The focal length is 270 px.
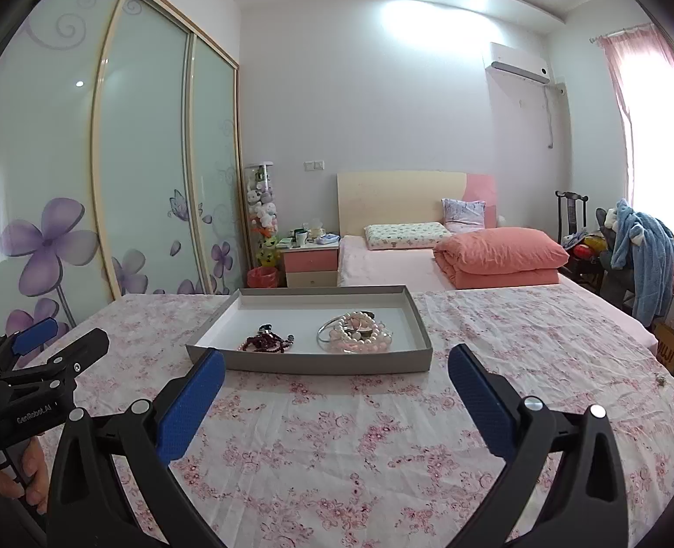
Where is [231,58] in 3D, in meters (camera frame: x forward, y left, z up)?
(1.714, 0.962, 1.957)

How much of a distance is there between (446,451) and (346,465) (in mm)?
92

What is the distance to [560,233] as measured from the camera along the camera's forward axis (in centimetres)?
182.2

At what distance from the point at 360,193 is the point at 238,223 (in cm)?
110.6

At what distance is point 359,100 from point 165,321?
2.342 meters

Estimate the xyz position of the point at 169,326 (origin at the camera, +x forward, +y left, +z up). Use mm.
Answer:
(437, 320, -102)

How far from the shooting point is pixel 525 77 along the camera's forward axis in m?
1.750

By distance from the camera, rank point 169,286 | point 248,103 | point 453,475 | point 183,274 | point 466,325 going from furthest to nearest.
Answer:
point 248,103, point 183,274, point 169,286, point 466,325, point 453,475

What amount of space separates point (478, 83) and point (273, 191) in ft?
7.609

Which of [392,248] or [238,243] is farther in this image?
[238,243]

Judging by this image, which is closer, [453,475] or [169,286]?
[453,475]

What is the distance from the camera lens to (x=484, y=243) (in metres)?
1.207

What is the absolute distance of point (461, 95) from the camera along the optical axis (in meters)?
1.947

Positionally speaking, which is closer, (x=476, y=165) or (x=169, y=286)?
(x=169, y=286)

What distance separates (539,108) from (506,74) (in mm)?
529

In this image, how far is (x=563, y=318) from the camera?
36.2cm

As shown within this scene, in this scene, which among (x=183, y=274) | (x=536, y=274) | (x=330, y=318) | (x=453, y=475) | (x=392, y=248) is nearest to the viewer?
(x=453, y=475)

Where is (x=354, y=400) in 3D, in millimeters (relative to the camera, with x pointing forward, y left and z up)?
(272, -20, -139)

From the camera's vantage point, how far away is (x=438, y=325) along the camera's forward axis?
1.335ft

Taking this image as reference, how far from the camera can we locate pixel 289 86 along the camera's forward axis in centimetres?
200.4

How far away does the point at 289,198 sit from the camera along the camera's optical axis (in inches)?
92.20

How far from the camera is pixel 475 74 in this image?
1847mm

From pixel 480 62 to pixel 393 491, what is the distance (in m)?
3.159
